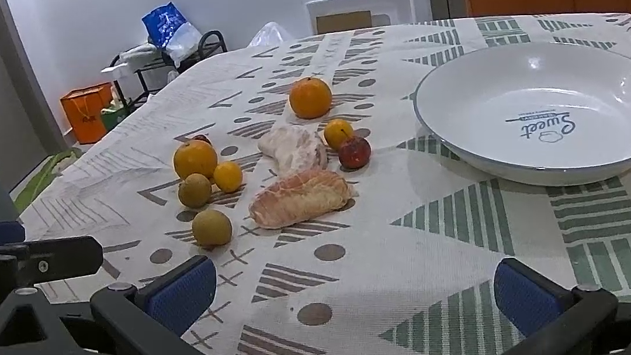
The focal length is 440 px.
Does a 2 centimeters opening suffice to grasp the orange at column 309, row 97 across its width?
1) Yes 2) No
2
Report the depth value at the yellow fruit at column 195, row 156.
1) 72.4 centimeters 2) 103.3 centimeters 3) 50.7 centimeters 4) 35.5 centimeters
4
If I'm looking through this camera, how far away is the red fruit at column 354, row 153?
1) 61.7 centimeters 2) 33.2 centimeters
2
